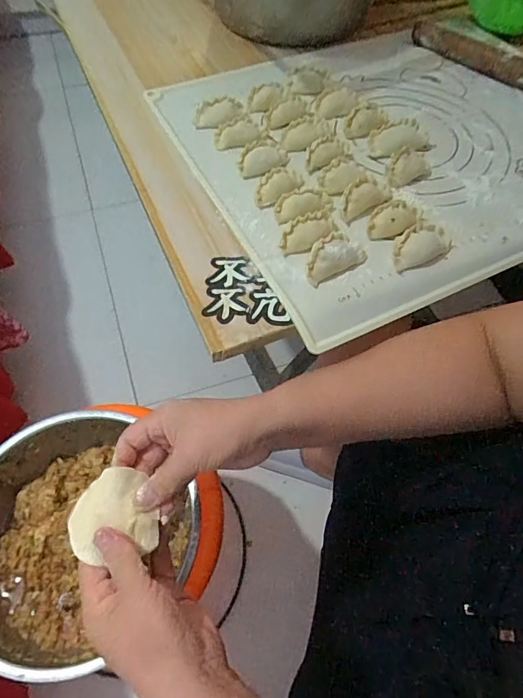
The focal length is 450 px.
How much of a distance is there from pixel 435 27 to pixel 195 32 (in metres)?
0.330

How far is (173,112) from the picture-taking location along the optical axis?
50.6 centimetres

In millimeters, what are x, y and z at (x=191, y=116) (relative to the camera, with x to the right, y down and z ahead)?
(-78, -259, 497)

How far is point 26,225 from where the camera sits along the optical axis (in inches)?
45.26

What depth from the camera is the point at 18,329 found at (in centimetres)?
84.2

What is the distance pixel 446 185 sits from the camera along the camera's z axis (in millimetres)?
462

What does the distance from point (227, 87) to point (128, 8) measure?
26.0 centimetres

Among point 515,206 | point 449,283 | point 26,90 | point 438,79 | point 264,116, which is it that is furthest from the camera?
point 26,90

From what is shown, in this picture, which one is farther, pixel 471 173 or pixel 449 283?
pixel 471 173

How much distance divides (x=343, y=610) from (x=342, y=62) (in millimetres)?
655

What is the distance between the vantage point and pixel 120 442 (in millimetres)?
342

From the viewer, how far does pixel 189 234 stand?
41.3 cm

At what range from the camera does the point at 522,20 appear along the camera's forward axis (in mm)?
609

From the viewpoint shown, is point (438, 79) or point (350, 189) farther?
point (438, 79)

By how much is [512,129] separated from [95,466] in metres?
0.601

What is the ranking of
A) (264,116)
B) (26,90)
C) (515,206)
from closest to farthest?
1. (515,206)
2. (264,116)
3. (26,90)

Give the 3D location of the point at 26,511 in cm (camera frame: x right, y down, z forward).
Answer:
(-24.4, 16.9, 46.3)

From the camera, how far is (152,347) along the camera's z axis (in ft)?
3.116

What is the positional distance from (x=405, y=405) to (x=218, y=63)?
19.98 inches

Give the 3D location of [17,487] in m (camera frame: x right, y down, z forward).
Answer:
(-0.262, 0.149, 0.480)

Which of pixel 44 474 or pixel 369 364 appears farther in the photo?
pixel 44 474

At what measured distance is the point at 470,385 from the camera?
0.345 m

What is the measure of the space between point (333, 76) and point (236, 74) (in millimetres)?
119
